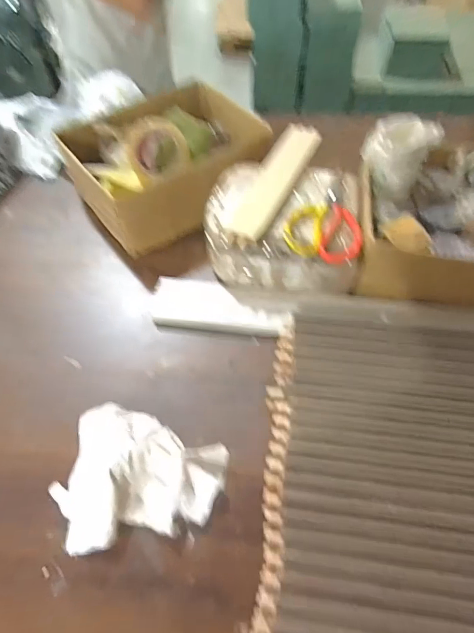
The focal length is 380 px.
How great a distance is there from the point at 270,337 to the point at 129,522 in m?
0.294

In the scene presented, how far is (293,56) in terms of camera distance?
105.1 cm

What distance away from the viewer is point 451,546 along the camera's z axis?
0.385 meters

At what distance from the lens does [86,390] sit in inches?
21.75

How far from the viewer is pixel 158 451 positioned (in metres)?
0.447

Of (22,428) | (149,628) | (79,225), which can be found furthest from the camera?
(79,225)

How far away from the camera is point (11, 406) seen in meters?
0.542

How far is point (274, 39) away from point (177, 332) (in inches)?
35.63

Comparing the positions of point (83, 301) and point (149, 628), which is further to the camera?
point (83, 301)

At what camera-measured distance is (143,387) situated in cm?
54.5

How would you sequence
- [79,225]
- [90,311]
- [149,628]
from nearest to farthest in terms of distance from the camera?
[149,628], [90,311], [79,225]

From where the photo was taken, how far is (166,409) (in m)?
0.528

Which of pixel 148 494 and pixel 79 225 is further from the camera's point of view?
pixel 79 225

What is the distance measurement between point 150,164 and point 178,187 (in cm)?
11.8

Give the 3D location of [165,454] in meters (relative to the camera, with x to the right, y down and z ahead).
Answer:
(-0.084, 0.161, 0.447)

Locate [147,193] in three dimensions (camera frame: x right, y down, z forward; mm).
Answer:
(-142, -195, 609)

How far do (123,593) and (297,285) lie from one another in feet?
1.476

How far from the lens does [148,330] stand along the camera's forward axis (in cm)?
58.8

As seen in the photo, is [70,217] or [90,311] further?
[70,217]

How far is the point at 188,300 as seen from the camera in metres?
0.611

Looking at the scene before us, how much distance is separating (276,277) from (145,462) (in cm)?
31.3

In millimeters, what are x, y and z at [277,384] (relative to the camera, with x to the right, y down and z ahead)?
(52, 87, 492)

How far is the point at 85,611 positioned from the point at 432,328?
1.771 feet
